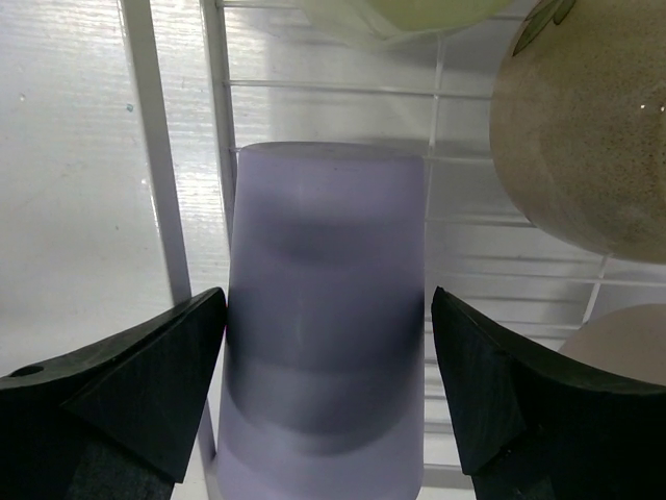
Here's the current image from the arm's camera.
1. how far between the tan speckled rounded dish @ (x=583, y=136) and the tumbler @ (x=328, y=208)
roughly 7.7 cm
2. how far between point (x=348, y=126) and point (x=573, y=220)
roughly 11.6 cm
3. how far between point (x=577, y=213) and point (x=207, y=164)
roughly 17.4 cm
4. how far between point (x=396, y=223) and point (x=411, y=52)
roughly 11.4 cm
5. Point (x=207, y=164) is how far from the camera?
roughly 21.7 cm
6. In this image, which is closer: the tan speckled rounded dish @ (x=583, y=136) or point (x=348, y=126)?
the tan speckled rounded dish @ (x=583, y=136)
